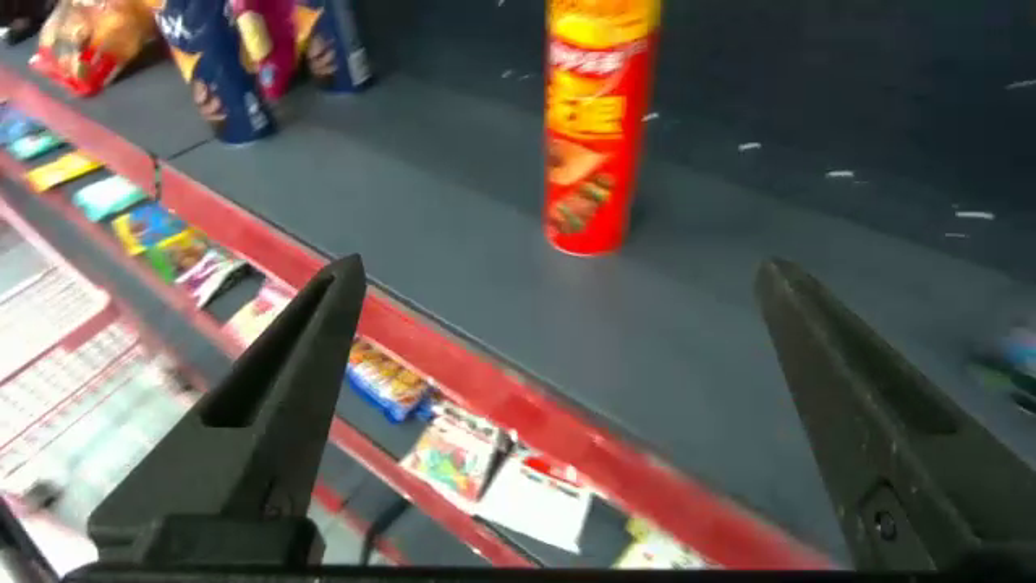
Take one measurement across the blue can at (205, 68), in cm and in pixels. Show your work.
Actual span ≈ 5.6 cm
Edges: (185, 77), (239, 55)
Span in pixels = √((239 − 185)² + (77 − 55)²) = 58 px
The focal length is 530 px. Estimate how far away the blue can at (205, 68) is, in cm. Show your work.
Distance = focal length × actual span ÷ span in pixels = 530 × 5.6 ÷ 58 = 51.2 cm
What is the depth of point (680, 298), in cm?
39.6
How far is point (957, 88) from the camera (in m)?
0.374
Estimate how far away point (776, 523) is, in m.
0.281
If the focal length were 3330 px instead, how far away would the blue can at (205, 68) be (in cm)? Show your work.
Distance = focal length × actual span ÷ span in pixels = 3330 × 5.6 ÷ 58 = 321.5 cm
